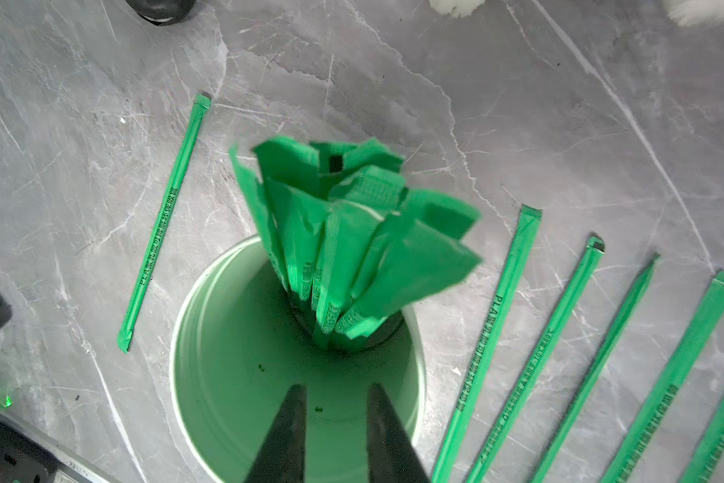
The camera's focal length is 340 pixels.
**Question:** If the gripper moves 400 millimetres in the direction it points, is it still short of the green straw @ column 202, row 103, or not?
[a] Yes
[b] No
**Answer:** [b]

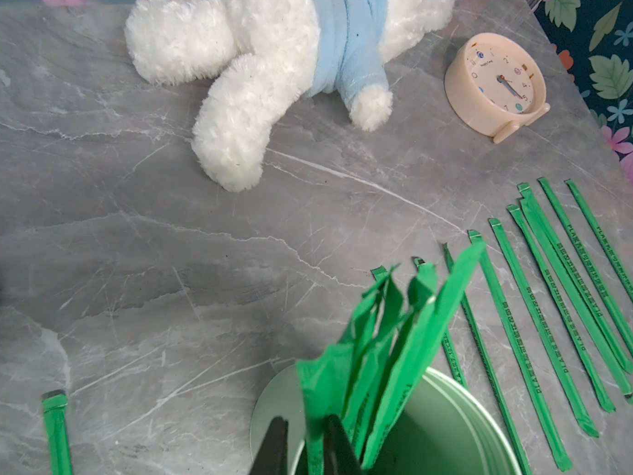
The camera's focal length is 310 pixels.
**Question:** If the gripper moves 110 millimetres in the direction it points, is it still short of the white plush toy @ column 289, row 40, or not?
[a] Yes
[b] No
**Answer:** [a]

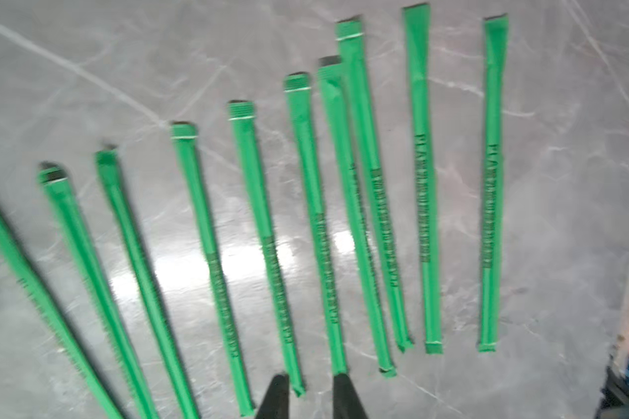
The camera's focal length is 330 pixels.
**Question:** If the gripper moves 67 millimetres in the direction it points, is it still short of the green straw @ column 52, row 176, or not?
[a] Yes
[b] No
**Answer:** [a]

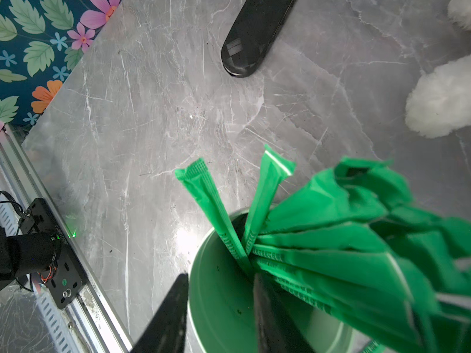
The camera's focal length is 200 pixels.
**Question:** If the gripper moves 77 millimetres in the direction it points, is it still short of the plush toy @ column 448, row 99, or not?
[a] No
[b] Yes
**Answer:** [b]

